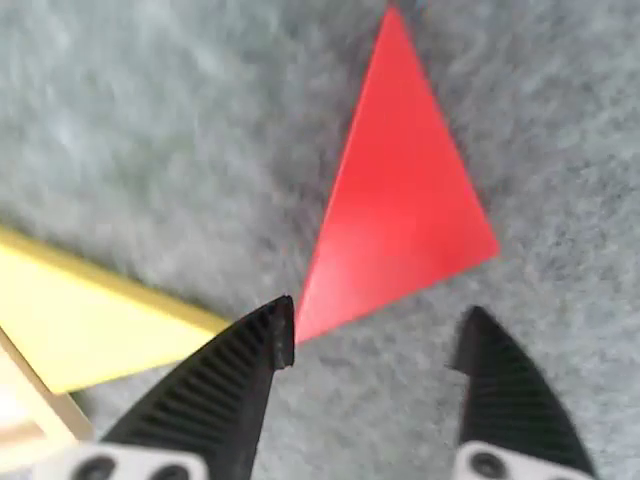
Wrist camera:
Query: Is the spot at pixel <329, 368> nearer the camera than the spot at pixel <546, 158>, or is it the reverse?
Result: the spot at pixel <546, 158>
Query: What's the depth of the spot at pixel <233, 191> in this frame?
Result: 128 millimeters
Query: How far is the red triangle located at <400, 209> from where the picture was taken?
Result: 124 millimeters
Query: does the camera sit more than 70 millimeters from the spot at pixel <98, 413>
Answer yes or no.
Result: yes
